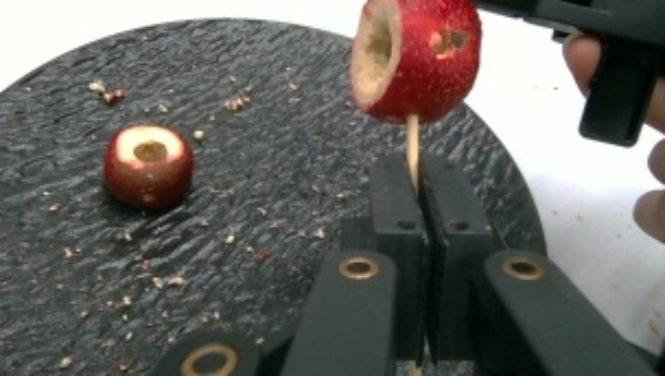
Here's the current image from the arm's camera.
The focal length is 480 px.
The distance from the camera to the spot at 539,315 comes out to 59 mm.
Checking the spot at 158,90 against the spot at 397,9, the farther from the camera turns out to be the spot at 158,90.
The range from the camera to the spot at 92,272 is 151 mm.
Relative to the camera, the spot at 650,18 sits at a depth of 127 mm.
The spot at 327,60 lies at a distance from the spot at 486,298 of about 187 mm.
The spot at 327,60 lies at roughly 235 mm from the camera.
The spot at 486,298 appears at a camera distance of 68 mm.
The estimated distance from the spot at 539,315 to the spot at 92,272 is 135 mm.
